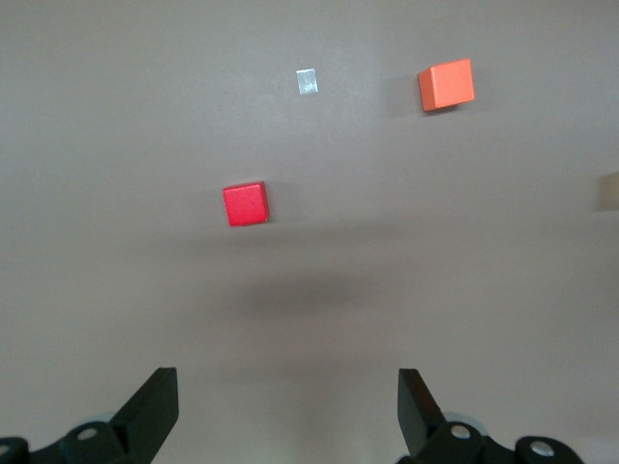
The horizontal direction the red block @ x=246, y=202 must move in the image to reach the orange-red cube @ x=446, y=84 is right.
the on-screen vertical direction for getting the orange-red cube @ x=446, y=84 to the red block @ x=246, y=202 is down
